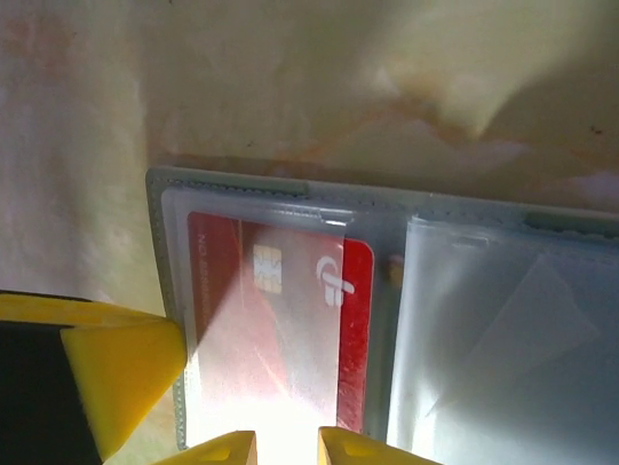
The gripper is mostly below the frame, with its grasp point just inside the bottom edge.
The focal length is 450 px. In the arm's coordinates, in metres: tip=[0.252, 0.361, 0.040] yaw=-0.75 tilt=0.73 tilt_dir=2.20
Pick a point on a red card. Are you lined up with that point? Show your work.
Red card: pixel (287, 309)
Going straight down, the gripper lands at: (329, 416)
Error right in the image ≈ -0.012 m
Error up in the image ≈ 0.024 m
Image right, in the arm's axes = (cos(yaw), sin(yaw)) = (cos(-0.75), sin(-0.75)) = (0.732, -0.682)
Image up, in the arm's axes = (-sin(yaw), cos(yaw)) = (0.682, 0.732)
Move = error right × image right + error up × image up = -0.012 × (0.732, -0.682) + 0.024 × (0.682, 0.732) = (0.008, 0.026) m
New position = tip + move = (0.252, 0.361) + (0.008, 0.026) = (0.260, 0.387) m
Distance to move = √(0.008² + 0.026²) = 0.027 m
Lined up (within 0.02 m)? 0.027 ≥ 0.02, so no
